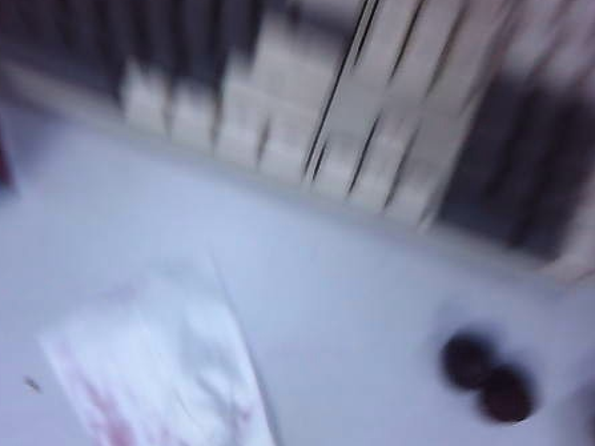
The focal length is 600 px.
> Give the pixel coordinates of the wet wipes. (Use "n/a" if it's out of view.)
column 175, row 402
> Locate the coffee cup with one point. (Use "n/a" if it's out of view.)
n/a
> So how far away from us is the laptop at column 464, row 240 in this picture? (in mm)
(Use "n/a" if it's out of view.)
n/a
